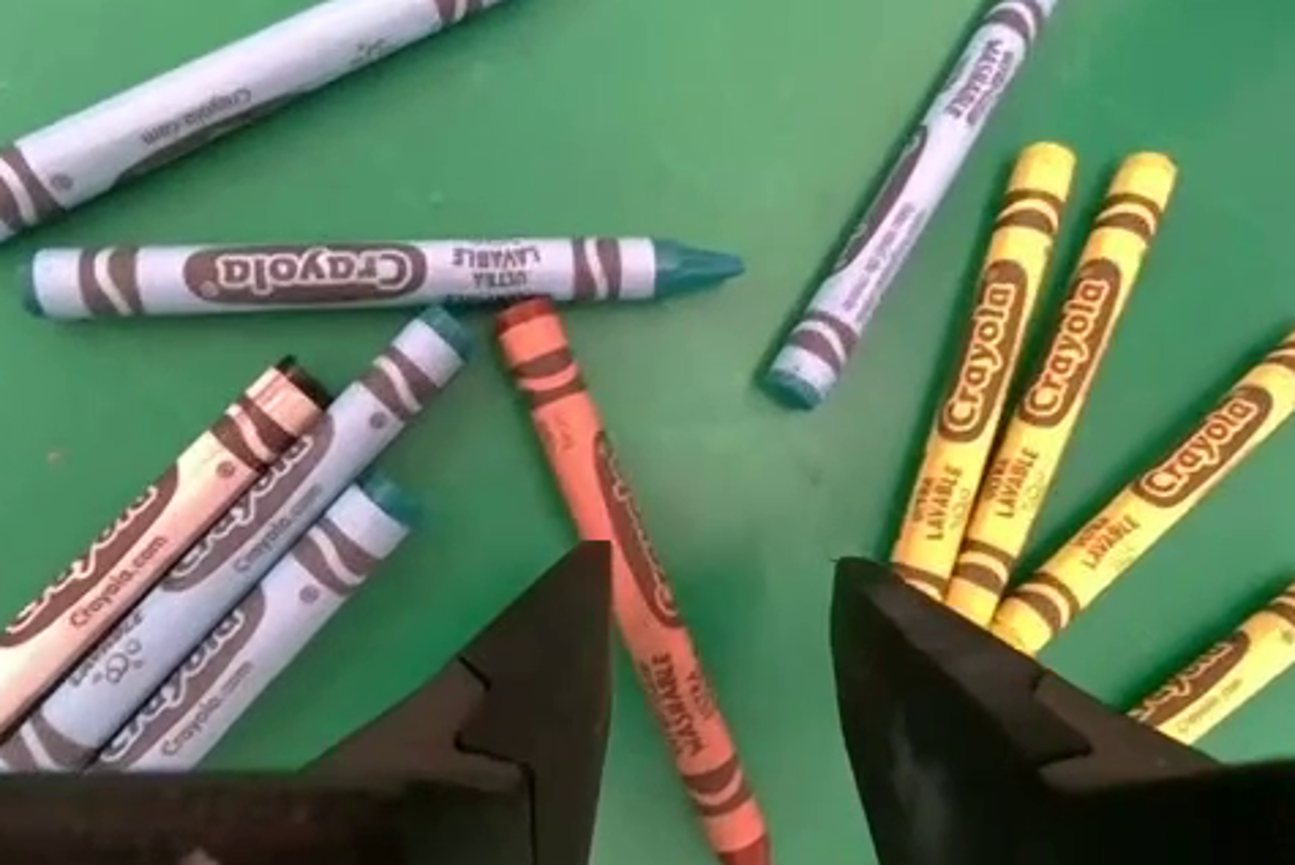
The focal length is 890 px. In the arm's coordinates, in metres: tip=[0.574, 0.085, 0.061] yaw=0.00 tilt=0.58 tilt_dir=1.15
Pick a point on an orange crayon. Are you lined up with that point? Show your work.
Orange crayon: pixel (532, 336)
Spot straight below the gripper: (676, 596)
Error right in the picture ≈ -0.022 m
Error up in the picture ≈ 0.034 m
Picture right, in the arm's axes = (cos(yaw), sin(yaw)) = (cos(0.00), sin(0.00)) = (1.000, 0.000)
Picture up, in the arm's axes = (-sin(yaw), cos(yaw)) = (0.000, 1.000)
Move = error right × picture right + error up × picture up = -0.022 × (1.000, 0.000) + 0.034 × (0.000, 1.000) = (-0.022, 0.034) m
New position = tip + move = (0.574, 0.085) + (-0.022, 0.034) = (0.552, 0.119) m
Length of the move = √((-0.022)² + 0.034²) = 0.040 m
Lined up (within 0.02 m)? 0.040 ≥ 0.02, so no
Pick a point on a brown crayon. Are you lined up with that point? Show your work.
Brown crayon: pixel (61, 623)
Spot straight below the gripper: (676, 596)
Error right in the picture ≈ -0.076 m
Error up in the picture ≈ -0.003 m
Picture right, in the arm's axes = (cos(yaw), sin(yaw)) = (cos(0.00), sin(0.00)) = (1.000, 0.000)
Picture up, in the arm's axes = (-sin(yaw), cos(yaw)) = (0.000, 1.000)
Move = error right × picture right + error up × picture up = -0.076 × (1.000, 0.000) + (-0.003) × (0.000, 1.000) = (-0.076, -0.003) m
New position = tip + move = (0.574, 0.085) + (-0.076, -0.003) = (0.498, 0.082) m
Length of the move = √((-0.076)² + (-0.003)²) = 0.076 m
Lined up (within 0.02 m)? 0.076 ≥ 0.02, so no
